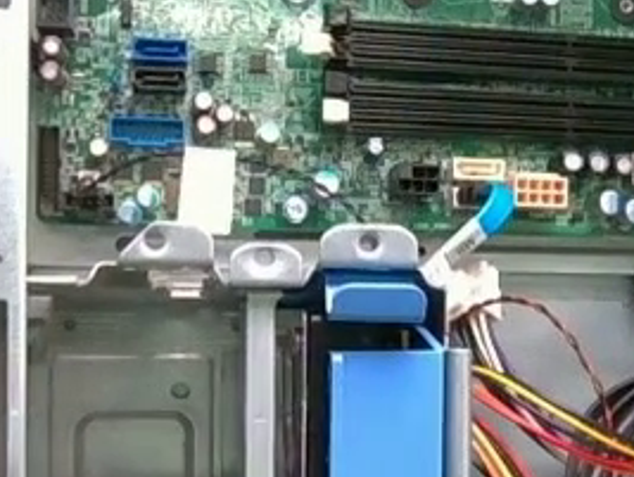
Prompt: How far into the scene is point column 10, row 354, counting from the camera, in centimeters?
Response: 14.4 centimeters

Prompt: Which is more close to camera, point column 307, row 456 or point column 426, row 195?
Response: point column 307, row 456

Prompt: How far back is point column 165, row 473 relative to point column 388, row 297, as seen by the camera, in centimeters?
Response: 14.8 centimeters

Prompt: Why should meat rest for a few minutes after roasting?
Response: Resting lets the juices settle back into the meat, so less runs out when it is cut.

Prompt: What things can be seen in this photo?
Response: circuit board, memory slots, blue plastic part, metal brackets, cables

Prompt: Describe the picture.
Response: It shows the inside of an open desktop computer, with a green circuit board at the top and a metal frame, a blue plastic part and coloured wires below it.

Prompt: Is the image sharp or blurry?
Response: It is somewhat soft and blurry, so fine details and small print are hard to make out.

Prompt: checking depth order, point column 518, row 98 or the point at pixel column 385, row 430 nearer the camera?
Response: the point at pixel column 385, row 430

